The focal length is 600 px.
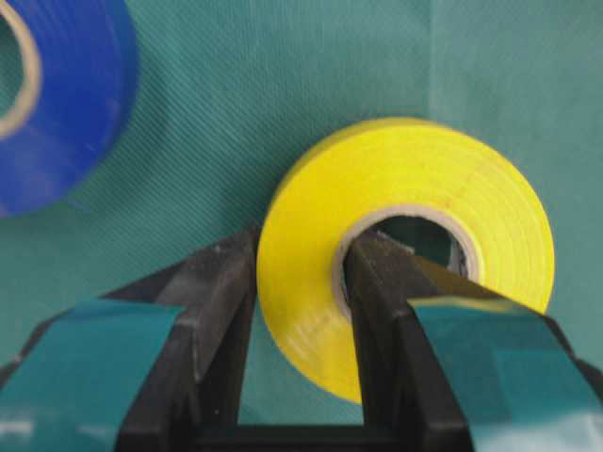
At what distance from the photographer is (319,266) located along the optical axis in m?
0.14

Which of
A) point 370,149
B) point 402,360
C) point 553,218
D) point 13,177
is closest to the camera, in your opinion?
point 402,360

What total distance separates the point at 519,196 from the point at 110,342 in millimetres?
94

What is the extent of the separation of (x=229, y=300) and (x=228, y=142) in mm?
59

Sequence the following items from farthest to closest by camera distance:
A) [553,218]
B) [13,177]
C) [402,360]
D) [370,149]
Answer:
[553,218] > [13,177] > [370,149] > [402,360]

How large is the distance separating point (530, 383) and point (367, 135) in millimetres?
71

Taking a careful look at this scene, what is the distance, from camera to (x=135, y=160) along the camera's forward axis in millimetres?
171

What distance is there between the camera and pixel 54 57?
0.14m

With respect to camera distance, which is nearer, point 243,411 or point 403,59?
point 403,59

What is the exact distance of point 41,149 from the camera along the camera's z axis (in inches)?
6.01

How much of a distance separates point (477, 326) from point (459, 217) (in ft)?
0.16

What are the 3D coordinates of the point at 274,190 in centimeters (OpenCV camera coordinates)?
(-0.5, -0.9, 17.4)

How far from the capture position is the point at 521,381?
7.6 cm

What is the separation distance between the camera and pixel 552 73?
165mm

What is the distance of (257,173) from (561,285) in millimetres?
100

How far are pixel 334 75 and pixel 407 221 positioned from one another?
0.147 ft

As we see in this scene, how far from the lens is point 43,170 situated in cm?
15.5

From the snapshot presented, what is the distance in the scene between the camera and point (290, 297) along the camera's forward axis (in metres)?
0.14

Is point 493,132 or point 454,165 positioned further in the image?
point 493,132

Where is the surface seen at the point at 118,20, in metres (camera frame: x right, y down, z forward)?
(-0.042, -0.048, 0.144)

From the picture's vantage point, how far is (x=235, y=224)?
0.583 ft

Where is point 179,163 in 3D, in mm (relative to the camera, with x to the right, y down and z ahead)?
(-33, -16, 172)

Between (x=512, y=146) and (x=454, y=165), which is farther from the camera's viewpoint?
(x=512, y=146)
